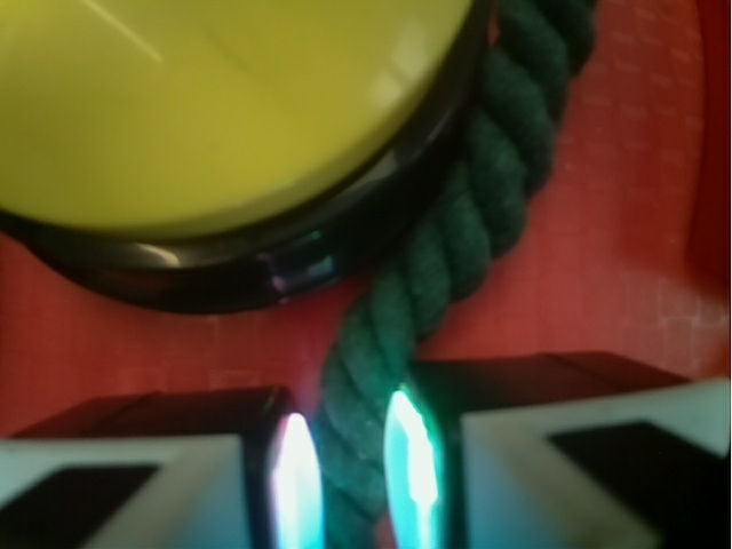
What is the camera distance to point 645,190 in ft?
0.222

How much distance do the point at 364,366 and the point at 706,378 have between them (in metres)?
0.067

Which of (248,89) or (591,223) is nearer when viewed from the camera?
(248,89)

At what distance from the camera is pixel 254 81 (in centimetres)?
3.7

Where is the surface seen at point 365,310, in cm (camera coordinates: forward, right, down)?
(6.6, 0.3, 0.5)

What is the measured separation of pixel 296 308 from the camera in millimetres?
66

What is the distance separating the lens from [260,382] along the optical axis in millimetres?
65

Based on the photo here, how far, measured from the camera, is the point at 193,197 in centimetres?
3.6

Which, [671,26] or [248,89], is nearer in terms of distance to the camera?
[248,89]

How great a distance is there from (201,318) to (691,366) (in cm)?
9.2

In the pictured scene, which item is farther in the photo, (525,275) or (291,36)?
(525,275)

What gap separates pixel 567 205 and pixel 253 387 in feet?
0.214

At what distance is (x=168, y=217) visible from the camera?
0.119 feet

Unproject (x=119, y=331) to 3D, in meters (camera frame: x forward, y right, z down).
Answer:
(0.065, -0.041, 0.009)

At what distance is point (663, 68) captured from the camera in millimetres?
69

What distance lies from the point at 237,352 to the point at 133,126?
0.041 metres

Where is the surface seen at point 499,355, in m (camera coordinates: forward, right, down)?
(0.066, 0.027, 0.013)

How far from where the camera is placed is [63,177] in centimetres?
3.5

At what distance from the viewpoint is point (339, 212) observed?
42 mm

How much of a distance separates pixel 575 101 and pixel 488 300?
0.138 feet

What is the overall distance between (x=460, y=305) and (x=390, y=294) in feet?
0.043
